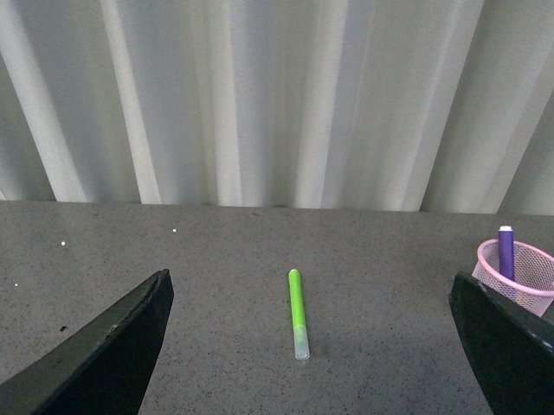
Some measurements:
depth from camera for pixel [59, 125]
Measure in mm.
558 mm.
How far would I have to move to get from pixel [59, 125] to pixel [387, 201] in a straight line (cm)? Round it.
59 cm.
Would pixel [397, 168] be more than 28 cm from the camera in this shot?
Yes.
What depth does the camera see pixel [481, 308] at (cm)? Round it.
9 cm.
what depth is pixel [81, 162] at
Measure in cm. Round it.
61 cm.
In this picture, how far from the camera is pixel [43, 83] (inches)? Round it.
20 in.
